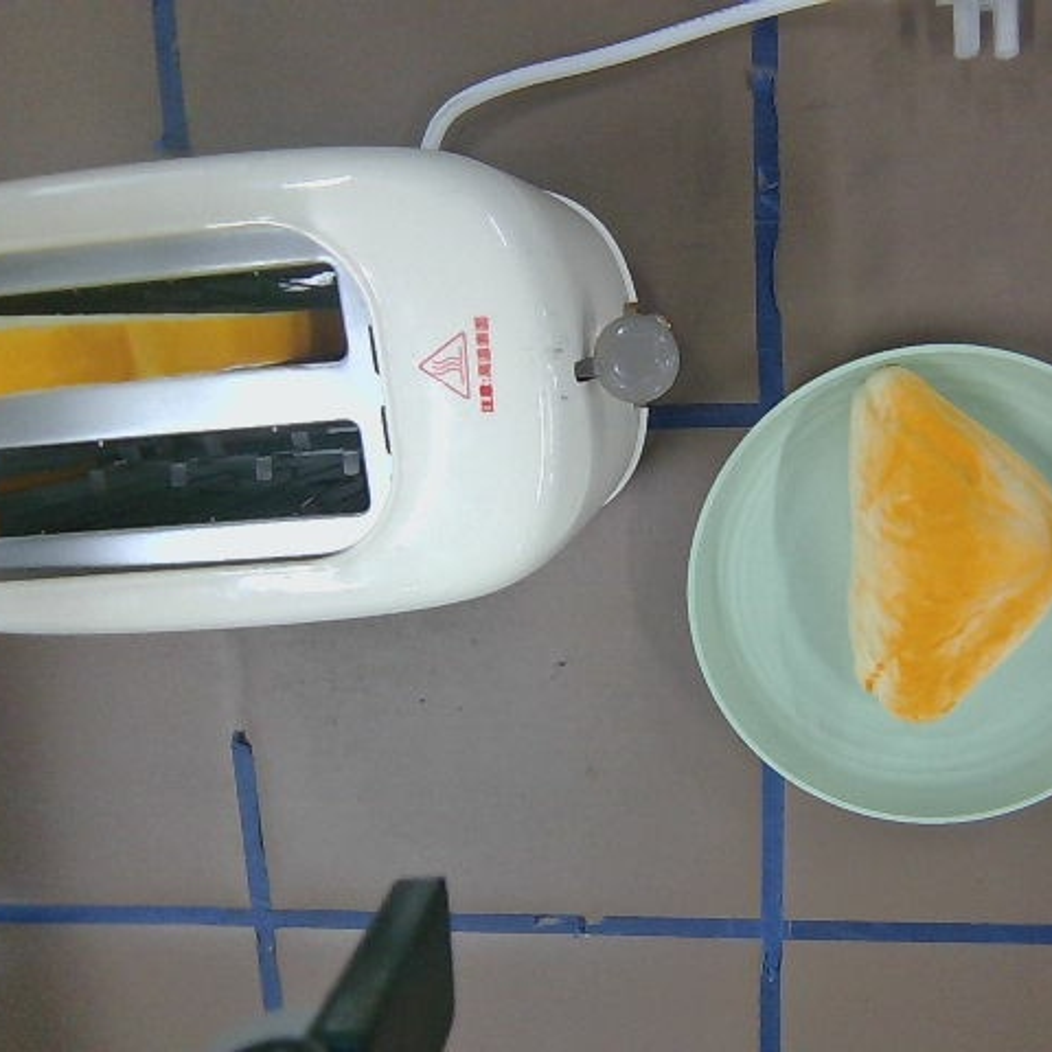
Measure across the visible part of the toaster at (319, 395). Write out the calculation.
True size: about 12.6 cm
Endpoints: (308, 150), (330, 618)
Size in pixels = sqrt((330 - 308)^2 + (618 - 150)^2) = 469 px
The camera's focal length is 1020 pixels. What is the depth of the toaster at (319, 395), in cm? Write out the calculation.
Depth = focal length * true size / size in pixels = 1020 * 12.6 / 469 = 27.4 cm
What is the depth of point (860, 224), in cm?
40.5
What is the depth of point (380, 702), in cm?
46.4
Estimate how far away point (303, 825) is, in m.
0.48
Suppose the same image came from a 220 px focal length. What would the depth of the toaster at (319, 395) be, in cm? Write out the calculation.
Depth = focal length * true size / size in pixels = 220 * 12.6 / 469 = 5.9 cm
